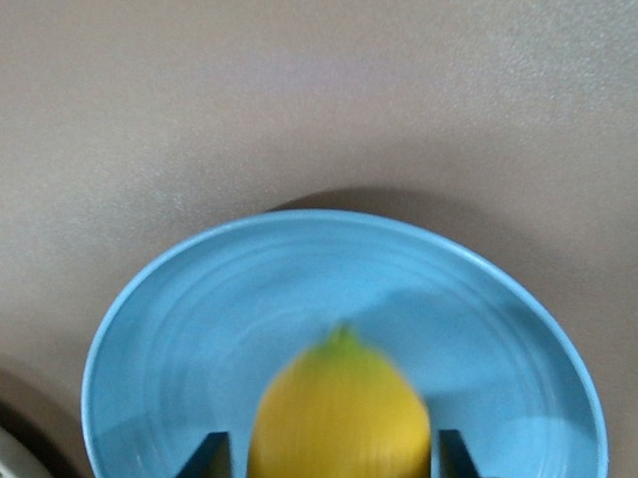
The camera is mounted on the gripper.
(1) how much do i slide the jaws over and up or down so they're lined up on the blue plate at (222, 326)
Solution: You'd go 1.9 in to the left and 1.5 in up.
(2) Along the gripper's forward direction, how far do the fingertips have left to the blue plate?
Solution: About 1.1 in.
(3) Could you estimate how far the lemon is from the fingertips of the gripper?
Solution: roughly 1.3 in
